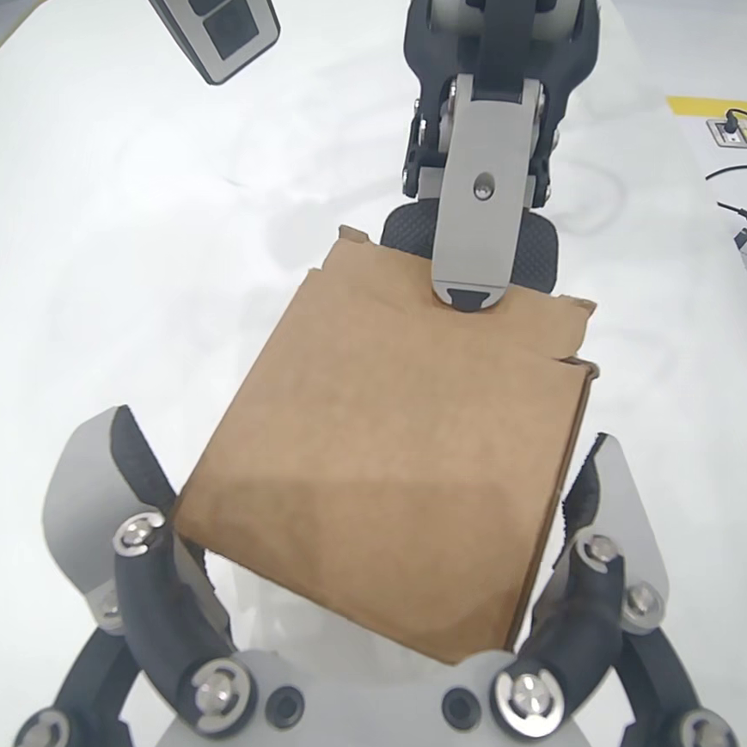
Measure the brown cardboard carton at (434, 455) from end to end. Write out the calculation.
True size ≈ 8.3 cm
Endpoints: (238, 393), (558, 494)
Size in the image = √((558 - 238)² + (494 - 393)²) = 336 px
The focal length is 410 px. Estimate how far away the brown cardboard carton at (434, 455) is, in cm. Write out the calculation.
Depth = focal length · true size / size in the image = 410 · 8.3 / 336 = 10.1 cm
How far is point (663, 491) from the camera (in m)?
0.175
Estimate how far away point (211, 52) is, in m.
0.134
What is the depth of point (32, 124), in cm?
29.7
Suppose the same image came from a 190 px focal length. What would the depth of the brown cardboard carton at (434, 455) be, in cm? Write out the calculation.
Depth = focal length · true size / size in the image = 190 · 8.3 / 336 = 4.7 cm
